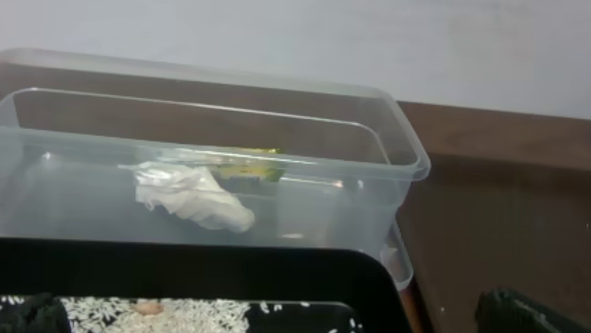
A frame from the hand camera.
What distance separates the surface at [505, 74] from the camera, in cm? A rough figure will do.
64 centimetres

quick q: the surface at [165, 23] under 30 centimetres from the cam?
no

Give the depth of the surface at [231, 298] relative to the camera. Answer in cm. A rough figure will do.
30 centimetres

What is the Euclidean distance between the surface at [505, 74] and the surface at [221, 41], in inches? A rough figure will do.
15 inches

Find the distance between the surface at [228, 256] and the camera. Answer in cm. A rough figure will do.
29 centimetres

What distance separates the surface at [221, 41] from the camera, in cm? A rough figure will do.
58 centimetres

